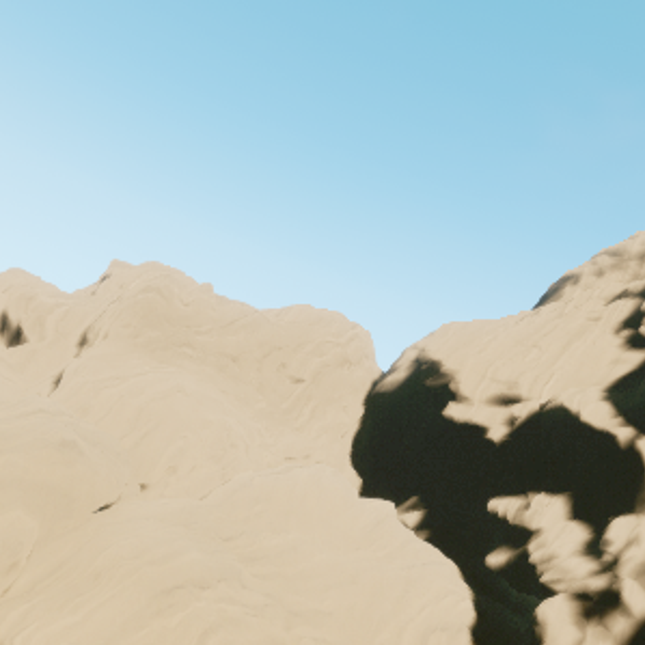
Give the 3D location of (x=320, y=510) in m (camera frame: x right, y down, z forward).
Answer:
(-0.14, 9.91, 36.38)

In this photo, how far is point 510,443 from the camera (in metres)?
40.8

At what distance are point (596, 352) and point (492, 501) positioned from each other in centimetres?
1244

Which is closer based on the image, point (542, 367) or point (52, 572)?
point (52, 572)

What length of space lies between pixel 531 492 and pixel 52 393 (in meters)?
27.2

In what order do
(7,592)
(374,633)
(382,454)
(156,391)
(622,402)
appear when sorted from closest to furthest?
(7,592), (374,633), (622,402), (156,391), (382,454)

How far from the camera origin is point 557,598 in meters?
29.4

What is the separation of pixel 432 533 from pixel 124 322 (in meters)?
23.7

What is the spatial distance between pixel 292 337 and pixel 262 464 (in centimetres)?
1334

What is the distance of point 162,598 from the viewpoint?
2489 centimetres

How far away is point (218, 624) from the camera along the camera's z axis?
82.6 feet

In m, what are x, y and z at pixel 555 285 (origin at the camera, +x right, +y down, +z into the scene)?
(19.06, -2.93, 56.79)

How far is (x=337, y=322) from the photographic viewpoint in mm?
57180

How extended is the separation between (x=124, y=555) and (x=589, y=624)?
1861 cm

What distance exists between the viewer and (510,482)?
1560 inches

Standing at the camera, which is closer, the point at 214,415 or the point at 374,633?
the point at 374,633

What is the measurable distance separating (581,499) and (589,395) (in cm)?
583

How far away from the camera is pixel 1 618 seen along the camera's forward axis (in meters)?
24.5

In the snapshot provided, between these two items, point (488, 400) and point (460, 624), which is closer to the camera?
point (460, 624)

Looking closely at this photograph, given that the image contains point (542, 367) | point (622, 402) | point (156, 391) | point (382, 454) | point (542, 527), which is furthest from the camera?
point (382, 454)

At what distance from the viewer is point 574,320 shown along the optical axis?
157 feet

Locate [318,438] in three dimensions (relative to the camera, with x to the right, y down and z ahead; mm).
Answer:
(-334, 8263, 48670)

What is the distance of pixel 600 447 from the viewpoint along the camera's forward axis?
3544 cm
